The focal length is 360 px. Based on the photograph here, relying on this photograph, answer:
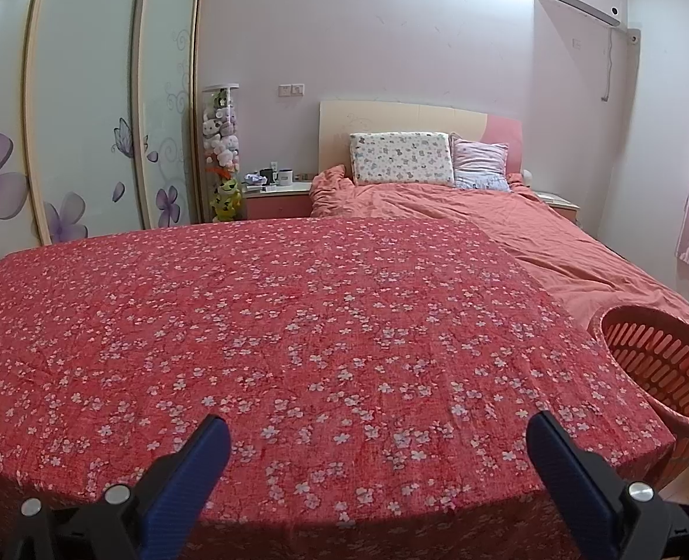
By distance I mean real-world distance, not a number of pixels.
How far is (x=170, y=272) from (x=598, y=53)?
3.400m

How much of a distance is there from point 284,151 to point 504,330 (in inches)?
89.19

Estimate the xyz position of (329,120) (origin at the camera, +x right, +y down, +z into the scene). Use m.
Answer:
(-0.117, -1.039, 2.190)

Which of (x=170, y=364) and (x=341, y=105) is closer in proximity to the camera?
(x=170, y=364)

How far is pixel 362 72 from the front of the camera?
83.98 inches

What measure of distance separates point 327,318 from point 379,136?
2030 mm

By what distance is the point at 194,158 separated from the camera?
2.185 metres

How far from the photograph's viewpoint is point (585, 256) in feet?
4.169

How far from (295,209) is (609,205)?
2693 millimetres

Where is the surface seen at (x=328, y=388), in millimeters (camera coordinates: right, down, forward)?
(-13, 84, 272)

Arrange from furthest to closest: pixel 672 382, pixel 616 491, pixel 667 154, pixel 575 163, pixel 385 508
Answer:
1. pixel 575 163
2. pixel 667 154
3. pixel 672 382
4. pixel 385 508
5. pixel 616 491

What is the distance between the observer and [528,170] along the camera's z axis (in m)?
2.487

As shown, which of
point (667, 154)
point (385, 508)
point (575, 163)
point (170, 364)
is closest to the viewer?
point (385, 508)

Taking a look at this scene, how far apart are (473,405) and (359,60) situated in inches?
95.36

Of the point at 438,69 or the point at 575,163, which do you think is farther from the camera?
the point at 575,163

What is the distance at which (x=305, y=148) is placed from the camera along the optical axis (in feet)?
7.665

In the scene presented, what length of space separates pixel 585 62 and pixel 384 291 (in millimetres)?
3111

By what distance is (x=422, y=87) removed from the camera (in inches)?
86.38

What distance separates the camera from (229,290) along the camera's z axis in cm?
41.9

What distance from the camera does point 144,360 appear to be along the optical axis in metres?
0.294

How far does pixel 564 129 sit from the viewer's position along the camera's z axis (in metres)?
2.336

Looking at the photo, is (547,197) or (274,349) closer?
(274,349)

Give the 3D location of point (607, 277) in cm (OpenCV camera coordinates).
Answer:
(96.1, -3.6, 107.4)
